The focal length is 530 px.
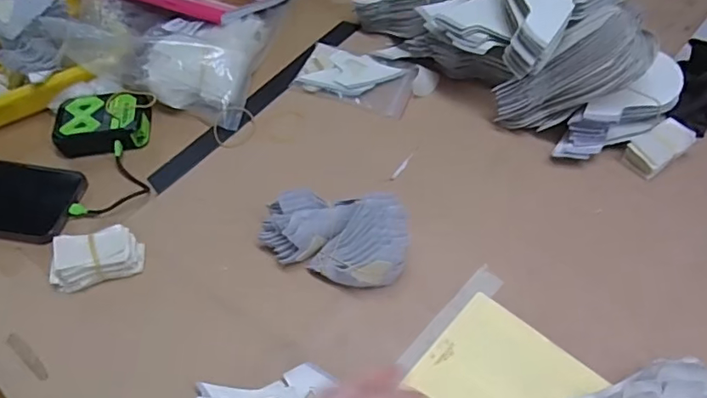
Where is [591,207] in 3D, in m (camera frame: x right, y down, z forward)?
(0.220, 0.008, 0.491)

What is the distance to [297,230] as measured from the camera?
0.442 meters

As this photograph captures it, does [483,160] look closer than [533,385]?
No

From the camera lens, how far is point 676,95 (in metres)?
0.507

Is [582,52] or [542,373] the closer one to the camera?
[542,373]

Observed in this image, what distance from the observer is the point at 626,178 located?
0.504 metres

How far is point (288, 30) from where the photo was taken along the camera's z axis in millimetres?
625

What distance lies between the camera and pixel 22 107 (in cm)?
56.0

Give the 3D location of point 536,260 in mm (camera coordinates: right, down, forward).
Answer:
(159, 53, 461)

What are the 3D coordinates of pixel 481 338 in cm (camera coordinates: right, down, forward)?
(10.2, 11.1, 42.3)

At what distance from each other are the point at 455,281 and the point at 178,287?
0.239 metres

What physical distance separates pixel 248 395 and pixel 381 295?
132mm

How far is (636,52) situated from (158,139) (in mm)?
468

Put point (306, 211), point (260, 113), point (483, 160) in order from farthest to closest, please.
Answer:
point (260, 113) → point (483, 160) → point (306, 211)

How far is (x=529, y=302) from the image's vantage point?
440 millimetres

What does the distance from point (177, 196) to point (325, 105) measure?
7.14 inches

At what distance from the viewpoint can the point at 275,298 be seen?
0.454 meters

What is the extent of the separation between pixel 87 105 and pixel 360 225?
12.86 inches

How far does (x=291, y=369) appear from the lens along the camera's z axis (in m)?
0.409

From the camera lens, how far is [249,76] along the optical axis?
0.580 metres

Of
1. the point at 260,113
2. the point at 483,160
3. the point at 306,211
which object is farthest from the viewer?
the point at 260,113

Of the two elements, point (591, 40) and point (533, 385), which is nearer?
point (533, 385)

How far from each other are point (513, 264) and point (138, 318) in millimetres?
319
